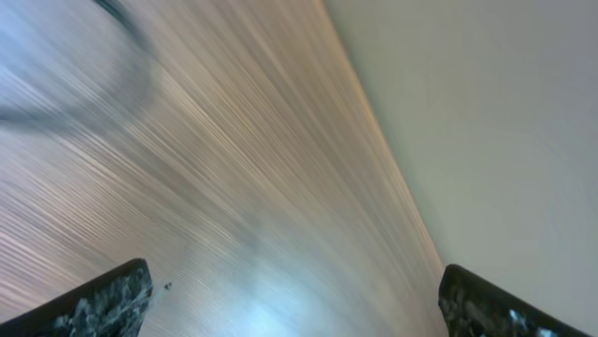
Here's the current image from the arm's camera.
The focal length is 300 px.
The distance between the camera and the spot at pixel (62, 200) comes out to 21.0 centimeters.
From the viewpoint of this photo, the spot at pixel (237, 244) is 30.4 centimeters away.
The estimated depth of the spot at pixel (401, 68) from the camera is 35.7 centimeters.
